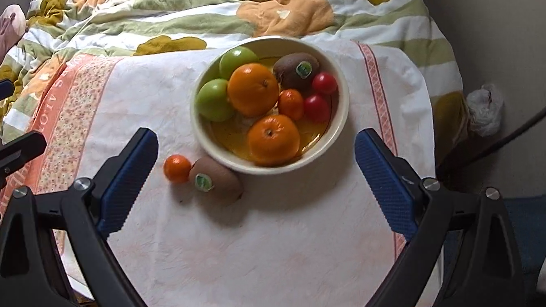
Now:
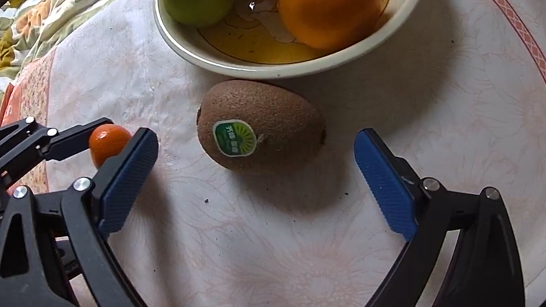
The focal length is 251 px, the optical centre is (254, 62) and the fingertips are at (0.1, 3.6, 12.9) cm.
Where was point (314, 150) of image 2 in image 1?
[233, 200]
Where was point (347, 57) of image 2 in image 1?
[262, 172]
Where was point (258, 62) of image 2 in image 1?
[231, 151]
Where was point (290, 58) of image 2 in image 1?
[245, 157]
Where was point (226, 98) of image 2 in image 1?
[207, 165]
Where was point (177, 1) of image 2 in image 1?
[203, 106]
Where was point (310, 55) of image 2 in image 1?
[252, 162]
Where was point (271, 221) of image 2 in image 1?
[205, 222]
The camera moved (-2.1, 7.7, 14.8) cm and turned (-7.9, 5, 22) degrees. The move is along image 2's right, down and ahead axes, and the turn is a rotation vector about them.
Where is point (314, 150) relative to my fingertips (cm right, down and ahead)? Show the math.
In image 1: (233, 200)
Lens distortion: too large to triangulate
Estimated depth ≈ 11.2 cm
Right of the camera ≈ 2.8 cm
Down from the camera ≈ 4.2 cm
Offset = (right, down, depth) - fingertips = (2.8, 4.2, 11.2) - (0.1, 3.6, 12.9) = (2.7, 0.6, -1.7) cm
Would closing now pinch that exact spot? maybe
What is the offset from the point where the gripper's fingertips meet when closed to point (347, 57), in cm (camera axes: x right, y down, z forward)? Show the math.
In image 1: (262, 172)
Lens distortion: small
Without the rotation = (262, 172) rotated by (7.9, -5, -22) degrees = (273, 127)
Disparity in x = 273 - 347 = -74 px
Pixels from centre = 273 - 254 = 19 px
Depth = (focal length * move right - pixels from centre * move ahead) / disparity = (251 * (-2.1) - 19 * 14.8) / (-74) = (-527.1 - 281.2) / (-74) = -808.3 / (-74) = 10.9 cm
Right of the camera ≈ 4.2 cm
Down from the camera ≈ -0.2 cm
Offset = (right, down, depth) - fingertips = (4.2, -0.2, 10.9) - (0.1, 3.6, 12.9) = (4.1, -3.8, -2.0) cm
Would closing now pinch that exact spot? no
